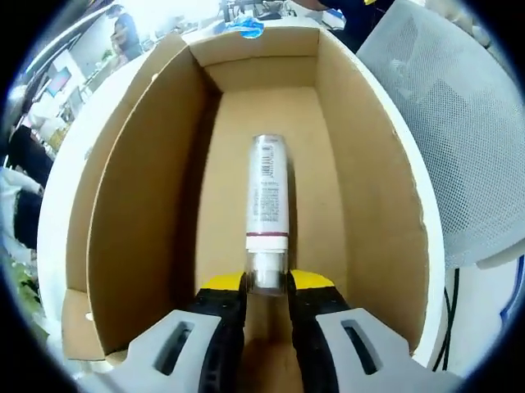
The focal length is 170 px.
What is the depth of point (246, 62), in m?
0.162
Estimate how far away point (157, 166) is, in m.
0.113
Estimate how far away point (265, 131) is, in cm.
17.2
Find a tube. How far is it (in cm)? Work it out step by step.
Location: (267, 214)
Edges: (247, 214), (288, 215)
Size in the image = √((288 − 247)² + (215 − 214)²) = 41 px
Actual size ≈ 2.8 cm
Depth = focal length × actual size / size in the image = 170 × 2.8 / 41 = 11.6 cm
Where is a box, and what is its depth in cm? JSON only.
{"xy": [166, 231], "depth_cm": 12.1}
